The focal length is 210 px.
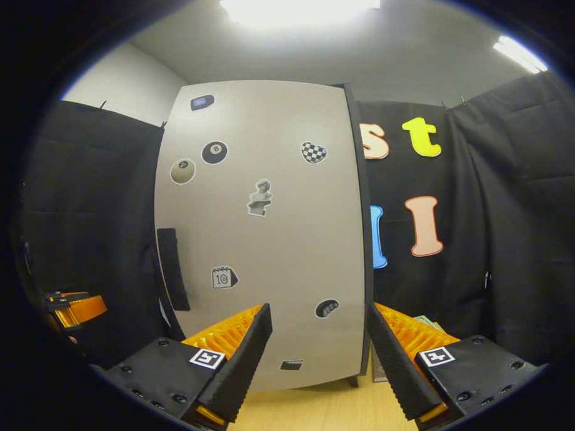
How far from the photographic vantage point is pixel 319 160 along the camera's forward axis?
32.6 centimetres

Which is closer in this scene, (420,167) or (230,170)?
(230,170)

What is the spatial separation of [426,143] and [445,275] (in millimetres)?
737

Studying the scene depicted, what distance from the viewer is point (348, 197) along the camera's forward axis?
326mm

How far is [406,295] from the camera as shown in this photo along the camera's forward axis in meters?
0.69

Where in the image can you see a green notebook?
(427, 322)

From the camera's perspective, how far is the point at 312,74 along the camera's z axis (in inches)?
44.05

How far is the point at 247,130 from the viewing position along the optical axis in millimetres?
313

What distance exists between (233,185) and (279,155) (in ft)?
0.31

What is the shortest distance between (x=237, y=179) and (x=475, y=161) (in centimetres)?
101.7

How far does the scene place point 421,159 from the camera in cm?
76.3

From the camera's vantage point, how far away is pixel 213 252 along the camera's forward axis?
0.937ft

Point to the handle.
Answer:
[172, 269]

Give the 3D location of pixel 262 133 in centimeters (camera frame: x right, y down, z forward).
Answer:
(-4.8, -15.9, 31.6)

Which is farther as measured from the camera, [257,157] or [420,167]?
[420,167]

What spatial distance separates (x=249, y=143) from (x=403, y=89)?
48.90 inches

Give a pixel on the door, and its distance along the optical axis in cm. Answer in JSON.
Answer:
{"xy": [266, 232], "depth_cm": 30.1}

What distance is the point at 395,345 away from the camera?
7.0 centimetres

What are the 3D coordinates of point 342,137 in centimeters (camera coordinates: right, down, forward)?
(9.7, -16.8, 33.8)

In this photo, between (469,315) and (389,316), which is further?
(469,315)
